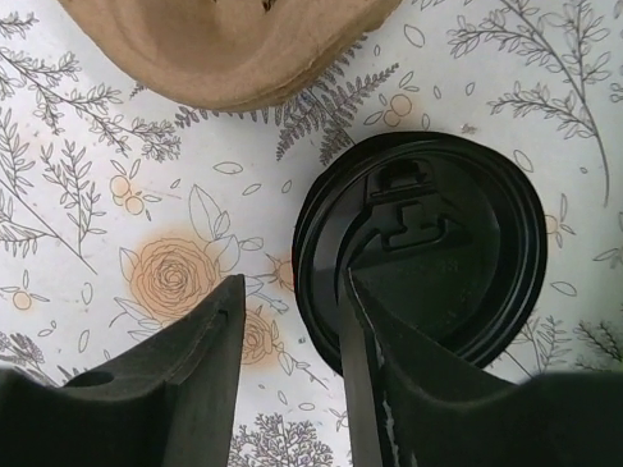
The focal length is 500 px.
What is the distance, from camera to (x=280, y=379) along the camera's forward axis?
23.6cm

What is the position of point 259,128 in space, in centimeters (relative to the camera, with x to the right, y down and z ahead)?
(-2.2, -4.4, 20.8)

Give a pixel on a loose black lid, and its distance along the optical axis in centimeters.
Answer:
(421, 248), 18.7 centimeters

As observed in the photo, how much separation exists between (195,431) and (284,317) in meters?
0.150

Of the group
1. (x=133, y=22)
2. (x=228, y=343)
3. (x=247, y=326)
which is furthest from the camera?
(x=247, y=326)

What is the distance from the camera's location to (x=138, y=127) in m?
0.211

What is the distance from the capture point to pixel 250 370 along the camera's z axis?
236 mm

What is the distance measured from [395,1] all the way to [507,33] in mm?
71

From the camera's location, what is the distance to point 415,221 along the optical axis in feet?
0.608

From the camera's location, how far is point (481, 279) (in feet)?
0.631

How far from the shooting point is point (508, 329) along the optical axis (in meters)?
0.191

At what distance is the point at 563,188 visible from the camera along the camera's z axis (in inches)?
8.13

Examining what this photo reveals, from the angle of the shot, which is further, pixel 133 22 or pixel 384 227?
pixel 384 227

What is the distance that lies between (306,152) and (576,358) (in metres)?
0.149

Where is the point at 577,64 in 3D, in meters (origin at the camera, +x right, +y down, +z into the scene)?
(0.103, -0.065, 0.195)

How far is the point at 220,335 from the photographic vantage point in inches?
4.01

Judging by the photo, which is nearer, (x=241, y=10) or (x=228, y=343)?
(x=228, y=343)

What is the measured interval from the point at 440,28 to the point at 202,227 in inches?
5.01
